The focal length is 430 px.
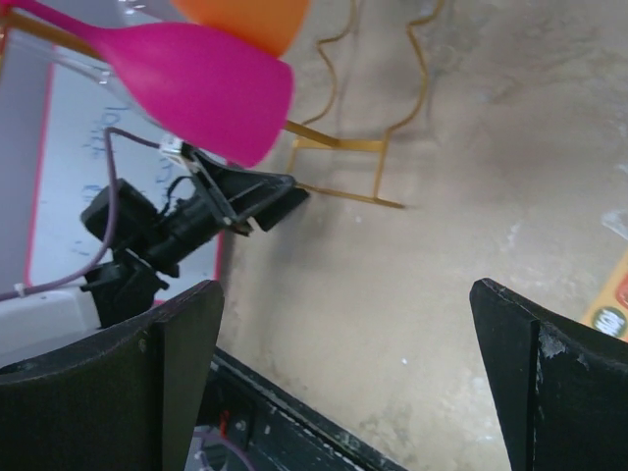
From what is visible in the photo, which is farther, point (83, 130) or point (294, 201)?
point (83, 130)

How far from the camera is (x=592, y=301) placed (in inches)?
11.12

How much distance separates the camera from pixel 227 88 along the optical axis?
280 millimetres

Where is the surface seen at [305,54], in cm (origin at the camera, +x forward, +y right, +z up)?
(61.8, -1.1, 26.0)

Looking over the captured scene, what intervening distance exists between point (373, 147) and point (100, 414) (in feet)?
1.406

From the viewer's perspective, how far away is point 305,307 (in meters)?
0.542

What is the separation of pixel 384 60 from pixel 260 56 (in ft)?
0.785

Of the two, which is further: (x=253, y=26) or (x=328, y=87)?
(x=328, y=87)

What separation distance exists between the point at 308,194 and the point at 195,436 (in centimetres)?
42.2

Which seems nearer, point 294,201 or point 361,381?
point 361,381

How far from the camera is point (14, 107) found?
732 mm

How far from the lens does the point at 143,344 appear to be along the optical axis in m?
0.097

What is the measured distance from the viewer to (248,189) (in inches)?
19.57

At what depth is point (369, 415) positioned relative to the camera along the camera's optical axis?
434 mm

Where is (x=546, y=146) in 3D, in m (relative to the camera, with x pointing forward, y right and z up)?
(0.323, 0.184, 0.071)

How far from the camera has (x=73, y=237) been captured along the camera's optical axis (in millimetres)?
703

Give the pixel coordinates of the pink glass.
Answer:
(201,82)

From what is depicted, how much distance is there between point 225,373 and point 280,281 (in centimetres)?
19.3
